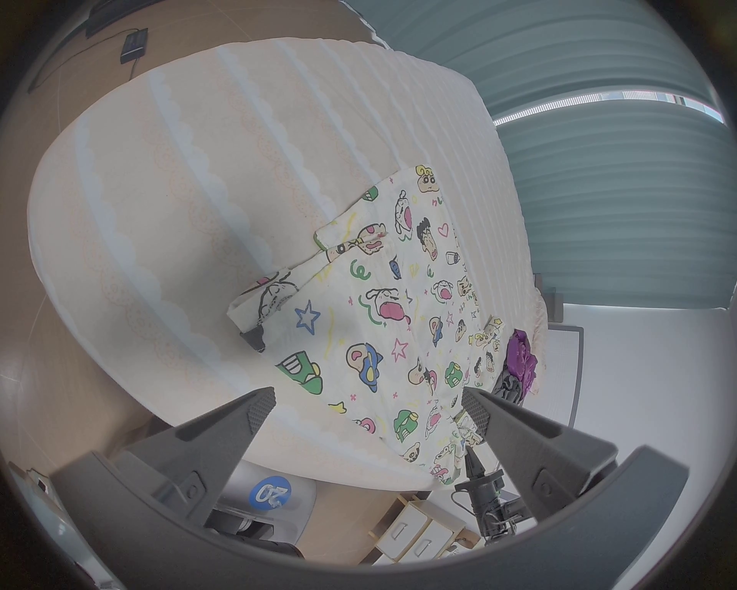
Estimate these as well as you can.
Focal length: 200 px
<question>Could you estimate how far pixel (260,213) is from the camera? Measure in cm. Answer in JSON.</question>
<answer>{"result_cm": 13.7}</answer>
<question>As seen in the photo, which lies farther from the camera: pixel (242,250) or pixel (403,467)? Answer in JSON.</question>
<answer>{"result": "pixel (403,467)"}</answer>
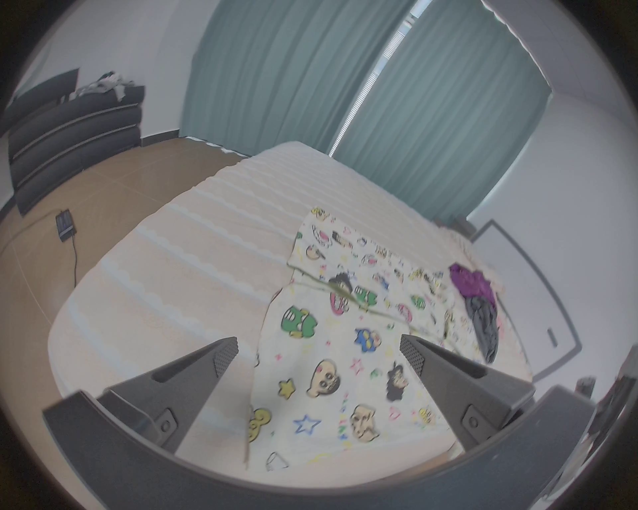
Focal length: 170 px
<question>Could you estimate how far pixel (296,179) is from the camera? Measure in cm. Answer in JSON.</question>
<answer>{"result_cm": 57.9}</answer>
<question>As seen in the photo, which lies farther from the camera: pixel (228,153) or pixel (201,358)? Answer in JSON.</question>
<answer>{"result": "pixel (228,153)"}</answer>
